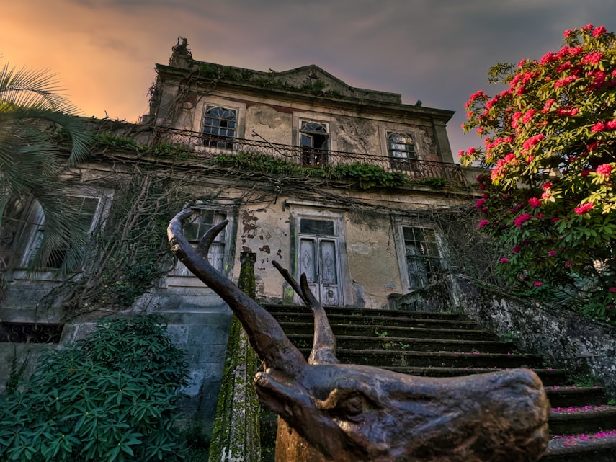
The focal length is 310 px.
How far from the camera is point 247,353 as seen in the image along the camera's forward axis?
3129 millimetres

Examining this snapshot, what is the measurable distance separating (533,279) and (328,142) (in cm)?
723

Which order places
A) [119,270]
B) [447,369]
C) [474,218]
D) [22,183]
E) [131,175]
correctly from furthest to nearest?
[474,218], [131,175], [119,270], [22,183], [447,369]

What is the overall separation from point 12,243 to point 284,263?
6.13 metres

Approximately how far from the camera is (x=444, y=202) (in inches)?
384

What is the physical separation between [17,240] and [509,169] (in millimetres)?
9734

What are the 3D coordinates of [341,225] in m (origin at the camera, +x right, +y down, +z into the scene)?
(0.94, -0.16, 8.89)

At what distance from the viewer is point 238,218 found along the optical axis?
316 inches

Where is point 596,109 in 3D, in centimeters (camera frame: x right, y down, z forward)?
(370, -156, 421)

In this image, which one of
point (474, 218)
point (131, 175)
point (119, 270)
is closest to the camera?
point (119, 270)

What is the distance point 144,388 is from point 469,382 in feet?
13.6

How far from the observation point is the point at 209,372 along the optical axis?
18.2ft

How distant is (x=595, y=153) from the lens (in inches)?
160

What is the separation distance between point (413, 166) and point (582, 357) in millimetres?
7824

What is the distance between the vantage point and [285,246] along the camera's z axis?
817cm

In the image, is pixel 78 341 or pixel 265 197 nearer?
pixel 78 341

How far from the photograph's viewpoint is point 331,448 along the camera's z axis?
81cm

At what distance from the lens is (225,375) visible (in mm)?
2970

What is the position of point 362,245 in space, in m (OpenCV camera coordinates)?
(1.49, 0.41, 8.73)

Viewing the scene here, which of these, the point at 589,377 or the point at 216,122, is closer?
the point at 589,377

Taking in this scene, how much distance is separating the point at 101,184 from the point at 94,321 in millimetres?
3489

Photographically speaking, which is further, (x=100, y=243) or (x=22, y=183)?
(x=100, y=243)

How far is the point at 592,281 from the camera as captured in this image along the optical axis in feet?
15.2
